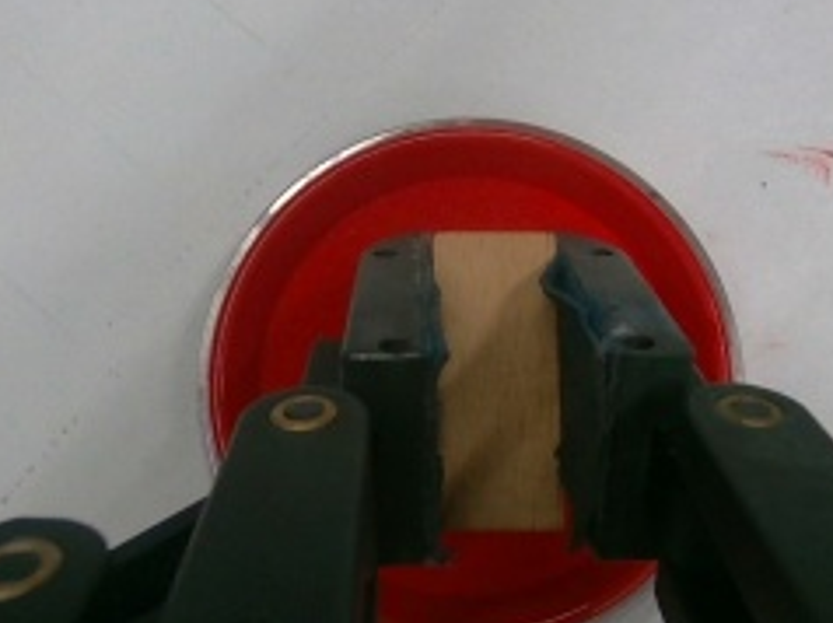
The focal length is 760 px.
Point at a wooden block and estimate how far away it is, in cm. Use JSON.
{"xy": [498, 390], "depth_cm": 8.5}
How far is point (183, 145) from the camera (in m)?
0.13
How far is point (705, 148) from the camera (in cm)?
12.8
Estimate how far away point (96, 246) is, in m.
0.13
